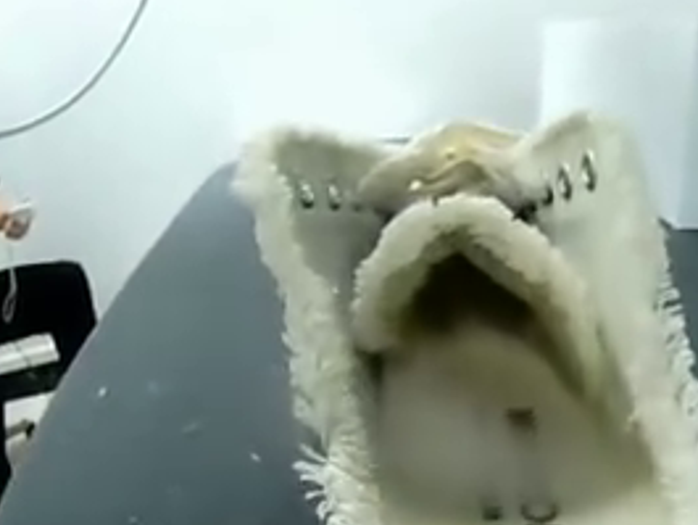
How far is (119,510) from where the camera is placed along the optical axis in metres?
0.17

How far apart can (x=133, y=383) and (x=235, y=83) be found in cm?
134.7

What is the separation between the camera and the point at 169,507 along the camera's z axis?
16.3cm

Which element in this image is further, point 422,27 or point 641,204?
point 422,27

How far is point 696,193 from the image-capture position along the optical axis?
31.1 centimetres

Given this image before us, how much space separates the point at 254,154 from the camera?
125mm

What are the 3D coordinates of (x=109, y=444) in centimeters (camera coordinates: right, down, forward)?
(-9.9, 6.3, 20.0)

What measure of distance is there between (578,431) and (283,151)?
9.7 cm

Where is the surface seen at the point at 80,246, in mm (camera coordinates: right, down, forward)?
(-869, -87, 1638)

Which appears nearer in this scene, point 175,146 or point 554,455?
point 554,455

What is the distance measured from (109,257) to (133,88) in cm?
50.4

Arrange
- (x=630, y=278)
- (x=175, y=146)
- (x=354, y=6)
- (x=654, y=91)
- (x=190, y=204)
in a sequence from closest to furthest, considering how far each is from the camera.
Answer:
(x=630, y=278) < (x=654, y=91) < (x=190, y=204) < (x=354, y=6) < (x=175, y=146)

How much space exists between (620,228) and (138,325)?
10.12 inches

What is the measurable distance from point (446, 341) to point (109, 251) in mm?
1696

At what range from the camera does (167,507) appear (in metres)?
0.16

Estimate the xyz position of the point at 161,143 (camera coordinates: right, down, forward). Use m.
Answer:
(-0.548, -0.343, 1.513)

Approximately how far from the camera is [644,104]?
1.177 feet

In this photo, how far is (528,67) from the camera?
1406 mm

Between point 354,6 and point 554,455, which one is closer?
point 554,455

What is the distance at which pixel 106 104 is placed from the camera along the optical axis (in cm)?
147.8

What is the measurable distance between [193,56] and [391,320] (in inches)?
58.71

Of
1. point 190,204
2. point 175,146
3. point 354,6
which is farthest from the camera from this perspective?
point 175,146

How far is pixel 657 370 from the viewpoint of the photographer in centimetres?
9.1
